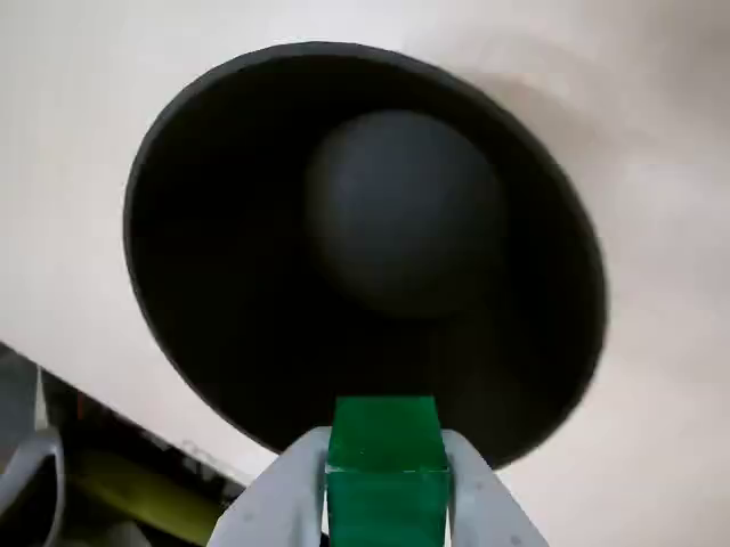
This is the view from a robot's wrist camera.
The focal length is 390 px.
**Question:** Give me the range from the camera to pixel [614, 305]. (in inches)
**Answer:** 8.0 in.

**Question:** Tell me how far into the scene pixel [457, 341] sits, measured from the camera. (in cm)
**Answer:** 20.6 cm.

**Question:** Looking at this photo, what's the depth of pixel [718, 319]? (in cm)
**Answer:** 19.2 cm.

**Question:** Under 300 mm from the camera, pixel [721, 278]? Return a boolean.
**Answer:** True

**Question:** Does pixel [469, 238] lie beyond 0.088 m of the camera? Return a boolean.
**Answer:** True

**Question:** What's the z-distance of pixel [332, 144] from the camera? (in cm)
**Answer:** 19.9 cm.

